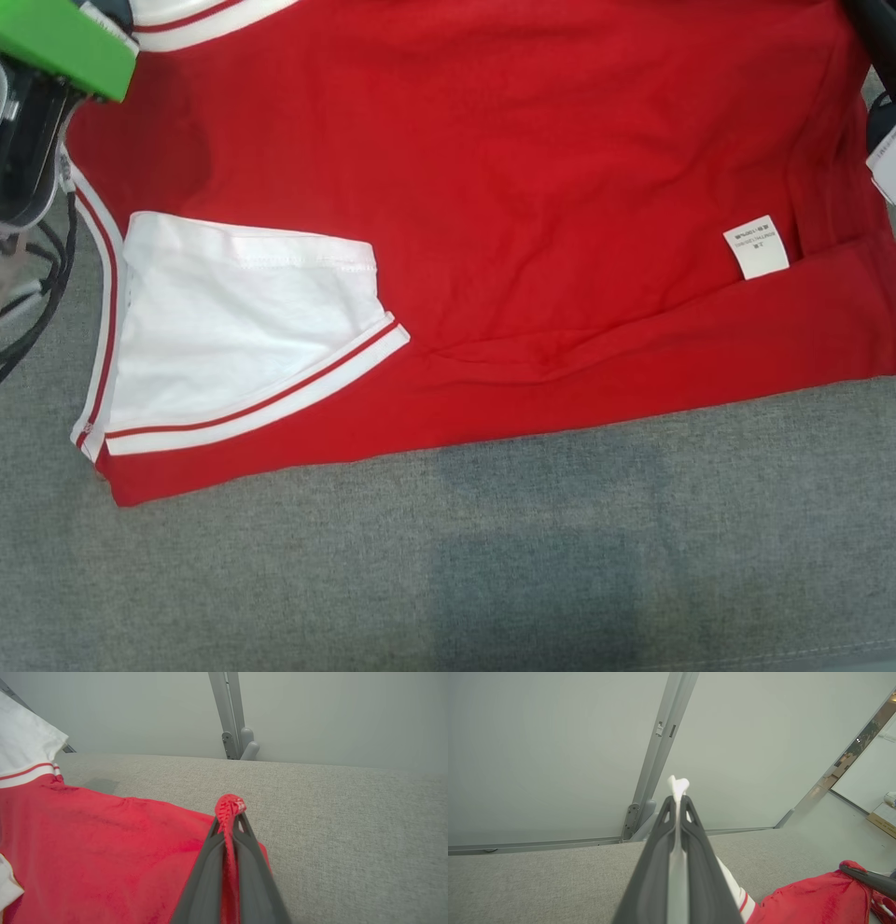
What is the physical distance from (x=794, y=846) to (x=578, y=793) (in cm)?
63.0

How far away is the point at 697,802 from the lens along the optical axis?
2.153ft

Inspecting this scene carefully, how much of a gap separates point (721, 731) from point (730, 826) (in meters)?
0.511

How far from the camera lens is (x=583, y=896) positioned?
18.7 centimetres

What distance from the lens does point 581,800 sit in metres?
0.468

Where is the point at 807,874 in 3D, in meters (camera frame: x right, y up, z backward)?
(0.310, -0.190, -0.378)

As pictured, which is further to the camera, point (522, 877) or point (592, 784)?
point (592, 784)

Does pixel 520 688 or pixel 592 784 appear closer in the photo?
pixel 520 688

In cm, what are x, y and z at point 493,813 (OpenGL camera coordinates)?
(-43.8, -5.1, -39.8)

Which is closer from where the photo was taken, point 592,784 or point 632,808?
point 592,784

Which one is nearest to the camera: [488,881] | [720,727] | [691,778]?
[488,881]

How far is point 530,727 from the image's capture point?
33.1 centimetres

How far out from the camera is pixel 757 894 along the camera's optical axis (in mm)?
278

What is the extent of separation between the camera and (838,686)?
54.6cm

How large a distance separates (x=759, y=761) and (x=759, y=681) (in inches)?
11.02

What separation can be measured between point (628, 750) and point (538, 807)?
0.907 ft

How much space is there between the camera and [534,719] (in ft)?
1.069

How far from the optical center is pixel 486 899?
152 millimetres

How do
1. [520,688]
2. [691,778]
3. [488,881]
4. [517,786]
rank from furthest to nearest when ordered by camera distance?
[691,778], [517,786], [520,688], [488,881]

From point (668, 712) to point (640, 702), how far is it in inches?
2.77

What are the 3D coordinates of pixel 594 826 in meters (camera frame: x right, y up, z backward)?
(-0.245, -0.106, -0.532)

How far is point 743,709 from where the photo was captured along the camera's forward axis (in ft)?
1.606

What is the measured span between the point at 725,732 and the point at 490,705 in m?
0.544
